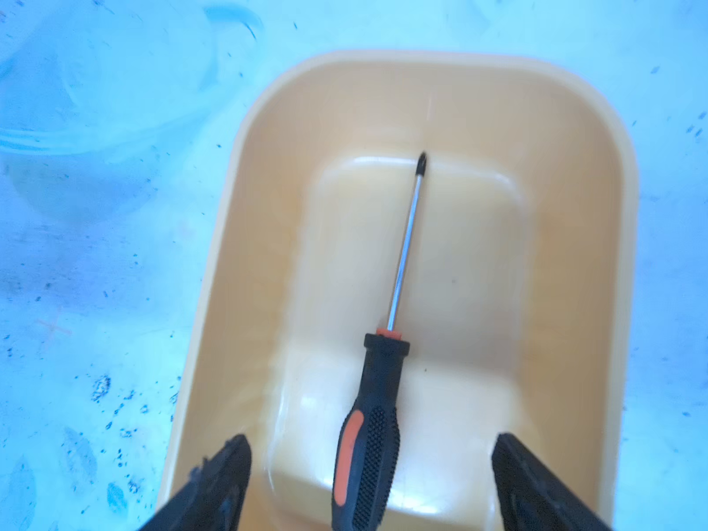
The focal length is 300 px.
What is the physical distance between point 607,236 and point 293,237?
15.6 cm

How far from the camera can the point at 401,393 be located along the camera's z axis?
17.1 cm

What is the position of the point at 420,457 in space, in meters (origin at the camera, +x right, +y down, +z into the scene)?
(0.038, 0.103, 0.165)

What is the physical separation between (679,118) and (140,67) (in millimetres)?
364

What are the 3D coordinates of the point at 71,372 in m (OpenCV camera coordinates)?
(-0.200, 0.071, 0.224)

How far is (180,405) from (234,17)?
0.250 metres

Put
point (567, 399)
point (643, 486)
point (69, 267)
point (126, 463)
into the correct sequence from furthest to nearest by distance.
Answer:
point (69, 267)
point (126, 463)
point (643, 486)
point (567, 399)

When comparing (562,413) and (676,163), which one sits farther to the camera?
(676,163)

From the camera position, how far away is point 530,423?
14.6 centimetres

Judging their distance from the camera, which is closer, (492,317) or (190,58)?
(492,317)

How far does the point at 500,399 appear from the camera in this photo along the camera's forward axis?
0.159 metres

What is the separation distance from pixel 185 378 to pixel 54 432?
0.178 metres

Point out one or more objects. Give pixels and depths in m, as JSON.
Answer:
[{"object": "screwdriver", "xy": [379, 390], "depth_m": 0.156}]

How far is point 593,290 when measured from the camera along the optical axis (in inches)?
4.40

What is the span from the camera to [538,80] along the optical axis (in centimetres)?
11.9

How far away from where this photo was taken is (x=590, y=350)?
0.108 meters

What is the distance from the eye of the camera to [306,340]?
185 millimetres

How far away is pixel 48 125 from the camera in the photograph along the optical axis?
257 mm
